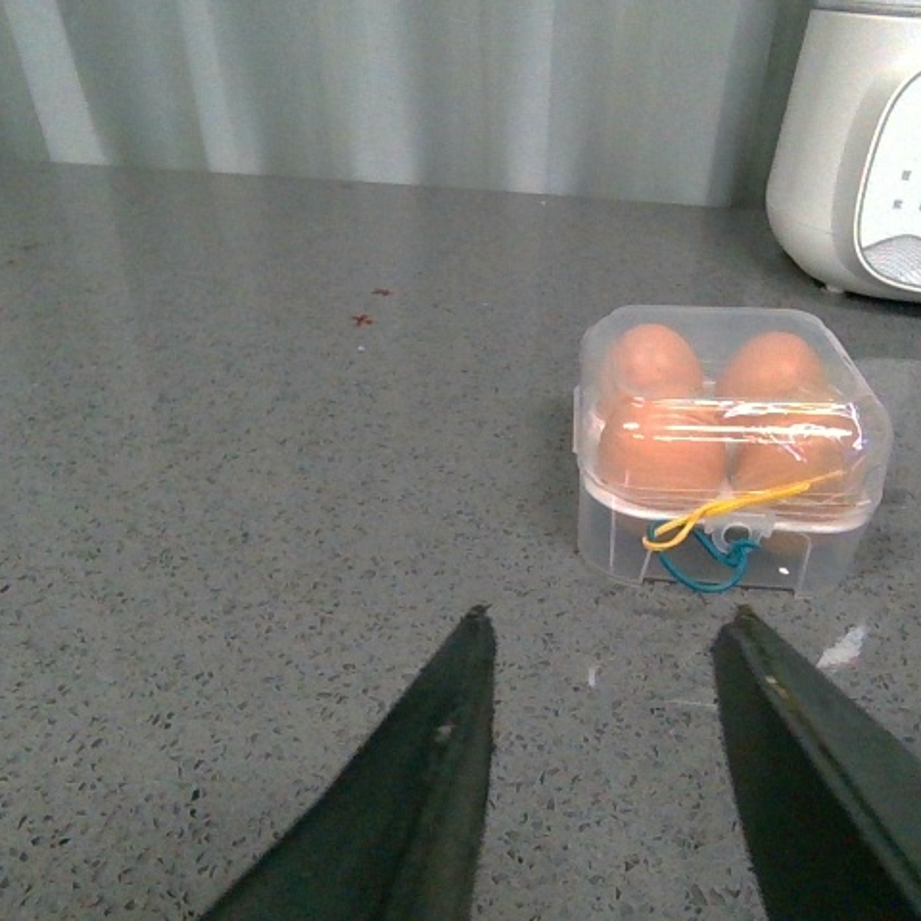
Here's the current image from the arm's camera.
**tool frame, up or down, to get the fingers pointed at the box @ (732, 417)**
down

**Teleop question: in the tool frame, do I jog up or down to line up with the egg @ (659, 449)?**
down

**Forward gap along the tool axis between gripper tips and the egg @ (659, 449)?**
12.9 centimetres

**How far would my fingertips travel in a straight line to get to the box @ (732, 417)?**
14.9 centimetres

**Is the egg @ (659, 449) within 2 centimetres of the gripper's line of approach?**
no

